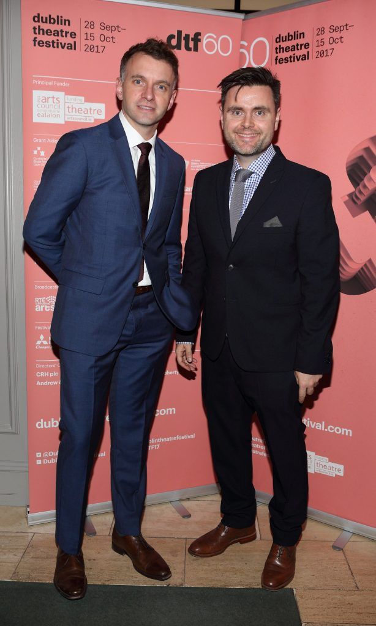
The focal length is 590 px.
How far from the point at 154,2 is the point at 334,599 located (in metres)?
2.69

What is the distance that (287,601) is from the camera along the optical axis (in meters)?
2.35

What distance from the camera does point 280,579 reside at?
2430 millimetres

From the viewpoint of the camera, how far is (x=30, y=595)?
233cm

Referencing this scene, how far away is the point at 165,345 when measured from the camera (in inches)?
98.3

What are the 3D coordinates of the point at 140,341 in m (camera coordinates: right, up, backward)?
(-0.19, -0.12, -2.40)

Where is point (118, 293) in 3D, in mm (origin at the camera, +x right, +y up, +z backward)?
(-265, 74, -2244)

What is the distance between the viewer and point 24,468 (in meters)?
3.09

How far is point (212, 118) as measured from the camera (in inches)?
113

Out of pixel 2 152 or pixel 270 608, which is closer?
pixel 270 608

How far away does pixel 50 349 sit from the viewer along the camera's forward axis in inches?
111

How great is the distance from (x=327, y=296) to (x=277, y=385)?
0.40 meters

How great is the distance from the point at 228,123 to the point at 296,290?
710mm

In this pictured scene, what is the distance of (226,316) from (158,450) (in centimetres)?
105

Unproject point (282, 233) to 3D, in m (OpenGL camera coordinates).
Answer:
(0.36, 0.30, -2.23)

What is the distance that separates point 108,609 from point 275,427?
37.8 inches

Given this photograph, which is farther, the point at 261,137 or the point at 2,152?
the point at 2,152

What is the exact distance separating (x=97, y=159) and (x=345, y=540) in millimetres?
2080

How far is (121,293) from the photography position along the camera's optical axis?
2.25 meters

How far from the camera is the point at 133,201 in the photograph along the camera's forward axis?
223cm
